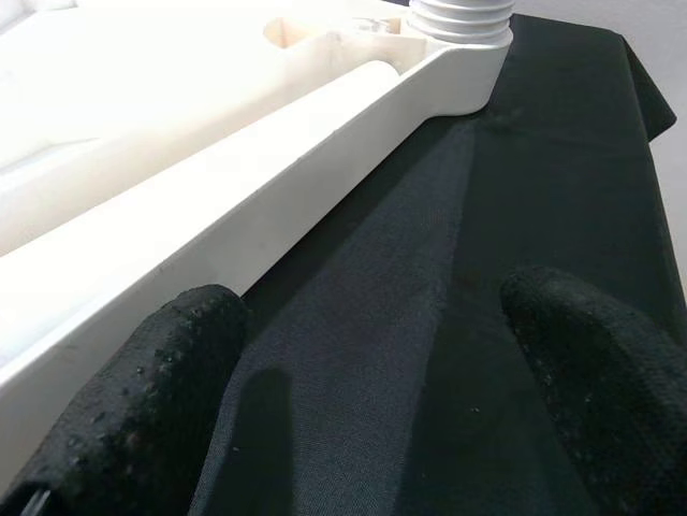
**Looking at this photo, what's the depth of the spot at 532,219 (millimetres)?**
191 millimetres

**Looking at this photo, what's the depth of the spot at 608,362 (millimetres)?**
67 millimetres

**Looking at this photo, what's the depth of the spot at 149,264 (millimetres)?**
100 millimetres

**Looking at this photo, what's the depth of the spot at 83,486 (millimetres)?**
50 millimetres

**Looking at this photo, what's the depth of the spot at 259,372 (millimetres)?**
136 millimetres

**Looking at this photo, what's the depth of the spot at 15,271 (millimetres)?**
113 millimetres

